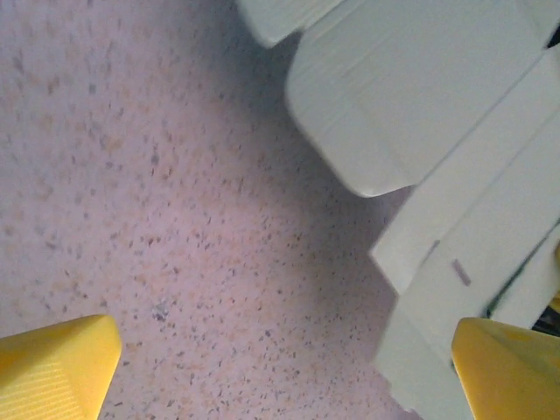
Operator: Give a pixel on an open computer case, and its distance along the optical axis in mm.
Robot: Open computer case not found.
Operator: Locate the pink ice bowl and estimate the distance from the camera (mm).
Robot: Not in frame.
